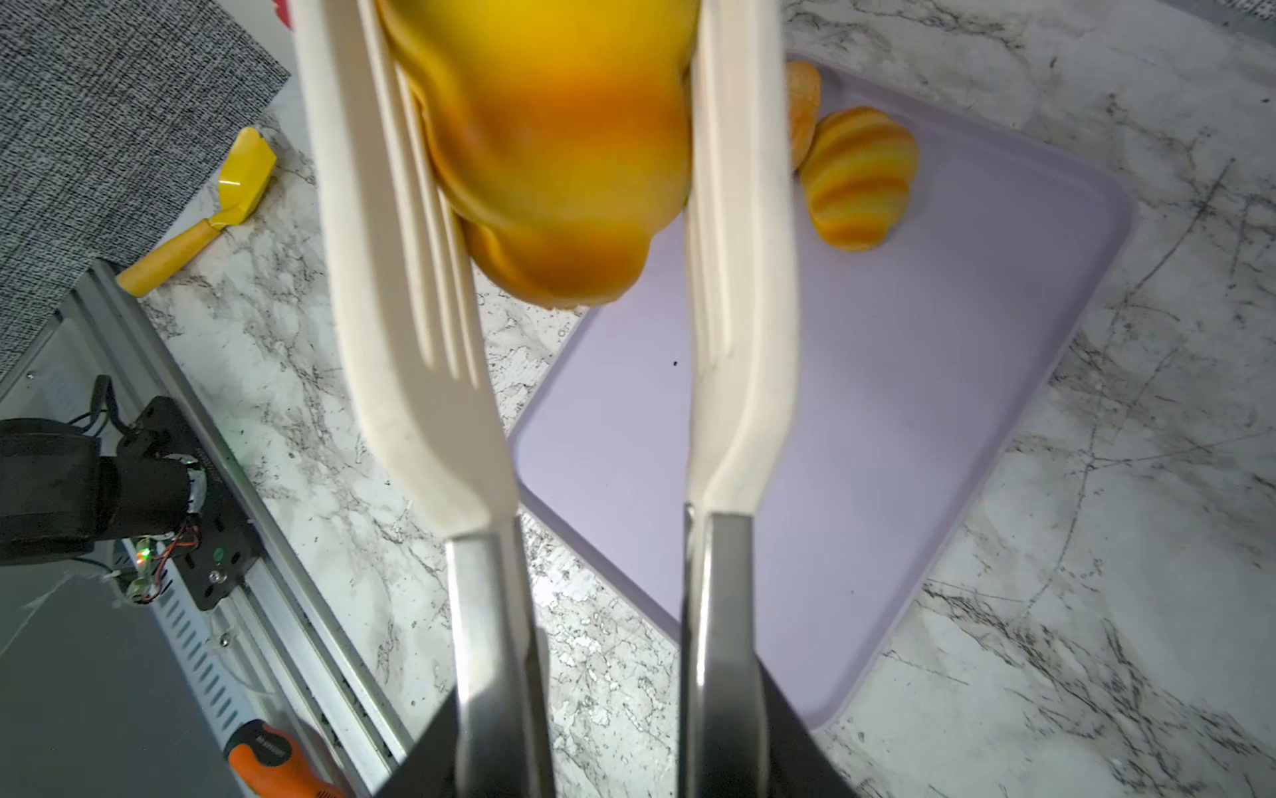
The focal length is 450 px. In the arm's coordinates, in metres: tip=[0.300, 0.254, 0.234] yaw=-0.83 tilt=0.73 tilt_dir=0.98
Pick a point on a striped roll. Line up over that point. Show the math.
Striped roll: pixel (860, 179)
Going straight down, the gripper lands at: (692, 550)
Offset right in the picture ≈ 0.114 m
Offset up in the picture ≈ 0.211 m
Picture right, in the arm's axes = (cos(yaw), sin(yaw)) = (cos(-0.83), sin(-0.83)) = (0.675, -0.738)
Picture up, in the arm's axes = (-sin(yaw), cos(yaw)) = (0.738, 0.675)
Move = offset right × picture right + offset up × picture up = 0.114 × (0.675, -0.738) + 0.211 × (0.738, 0.675) = (0.233, 0.058) m
Target = tip + move = (0.300, 0.254) + (0.233, 0.058) = (0.533, 0.312) m
Distance to move = √(0.233² + 0.058²) = 0.240 m
Lined up before the move (within 0.02 m)? 0.240 ≥ 0.02, so no
